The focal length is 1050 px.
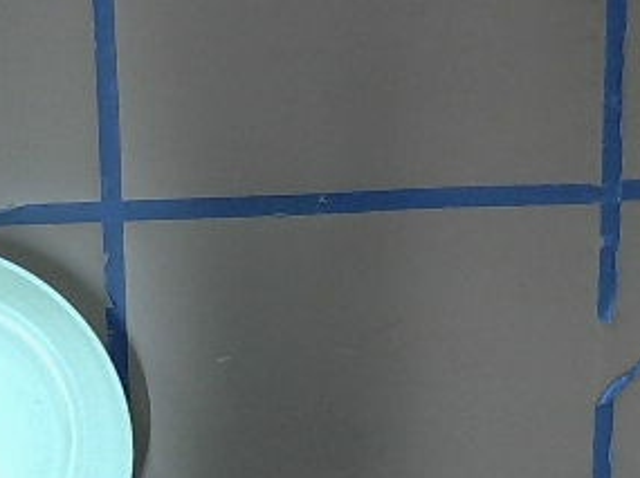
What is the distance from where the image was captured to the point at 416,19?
19.42 inches

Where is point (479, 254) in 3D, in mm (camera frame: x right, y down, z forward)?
(74, 8, 505)

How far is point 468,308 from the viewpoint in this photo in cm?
50.7

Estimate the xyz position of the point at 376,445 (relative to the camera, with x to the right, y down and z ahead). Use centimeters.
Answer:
(2.7, 10.0, 50.6)

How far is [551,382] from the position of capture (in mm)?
515

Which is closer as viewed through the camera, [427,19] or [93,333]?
[93,333]

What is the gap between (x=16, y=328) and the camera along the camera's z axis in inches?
18.45

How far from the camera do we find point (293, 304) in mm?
495

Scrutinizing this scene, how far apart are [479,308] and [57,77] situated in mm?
223

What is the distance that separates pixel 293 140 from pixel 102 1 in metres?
0.106

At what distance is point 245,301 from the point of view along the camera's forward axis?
492 mm

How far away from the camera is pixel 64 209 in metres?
0.478

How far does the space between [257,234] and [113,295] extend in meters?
0.073

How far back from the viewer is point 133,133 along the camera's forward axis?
480mm

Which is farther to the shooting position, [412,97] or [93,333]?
[412,97]

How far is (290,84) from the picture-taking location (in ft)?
1.600

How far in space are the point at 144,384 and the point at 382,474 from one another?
0.405 ft

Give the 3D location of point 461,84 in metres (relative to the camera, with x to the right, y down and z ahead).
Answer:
(0.064, -0.070, 0.498)

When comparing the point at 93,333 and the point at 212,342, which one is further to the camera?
the point at 212,342

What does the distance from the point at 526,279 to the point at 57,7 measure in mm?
250

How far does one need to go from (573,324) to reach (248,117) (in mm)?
183
